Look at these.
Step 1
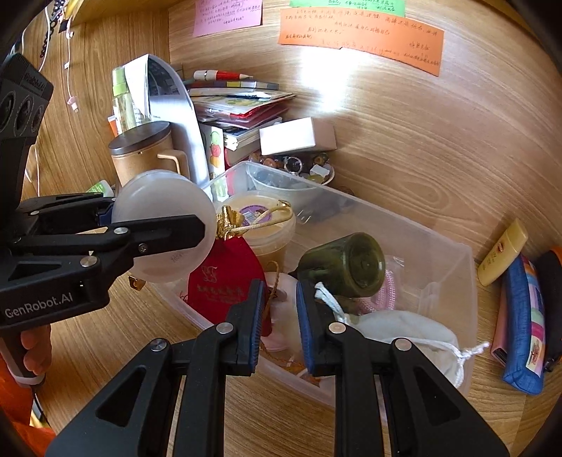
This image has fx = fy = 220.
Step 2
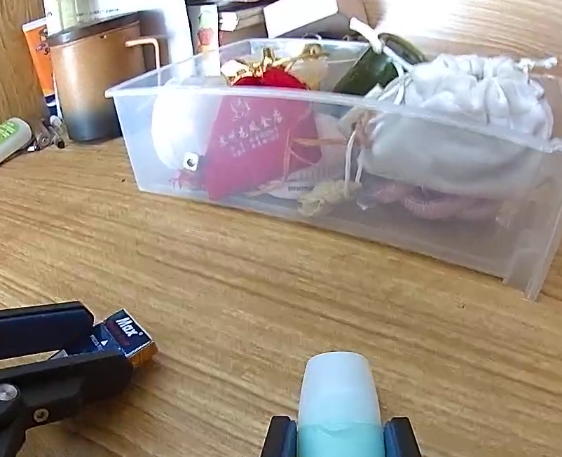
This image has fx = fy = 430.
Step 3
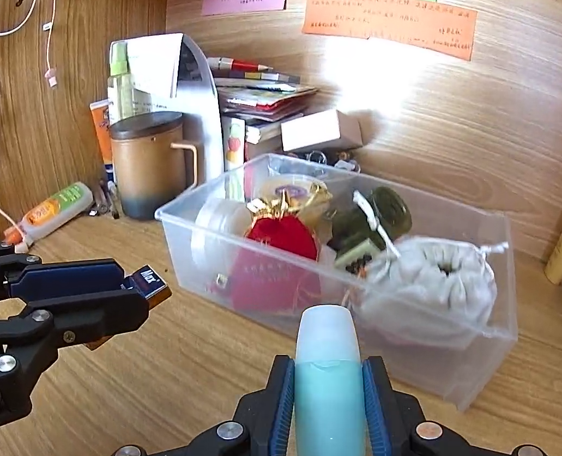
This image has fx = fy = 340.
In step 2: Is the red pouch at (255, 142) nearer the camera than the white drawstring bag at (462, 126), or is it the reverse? The white drawstring bag.
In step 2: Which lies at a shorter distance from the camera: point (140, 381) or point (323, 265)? Point (140, 381).
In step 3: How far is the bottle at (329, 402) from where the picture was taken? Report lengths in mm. 98mm.
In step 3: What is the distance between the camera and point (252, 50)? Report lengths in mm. 434mm.
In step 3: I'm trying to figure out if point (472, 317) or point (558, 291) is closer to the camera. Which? Point (472, 317).
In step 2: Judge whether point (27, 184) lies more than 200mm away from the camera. Yes.
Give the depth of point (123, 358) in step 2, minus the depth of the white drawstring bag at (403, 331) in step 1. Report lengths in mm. 43mm.
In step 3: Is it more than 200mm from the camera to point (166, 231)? Yes.
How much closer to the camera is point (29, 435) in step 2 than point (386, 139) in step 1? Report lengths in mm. 94mm.
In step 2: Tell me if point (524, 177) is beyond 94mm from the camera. Yes.
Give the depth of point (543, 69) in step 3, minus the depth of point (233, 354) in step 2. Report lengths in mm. 91mm.
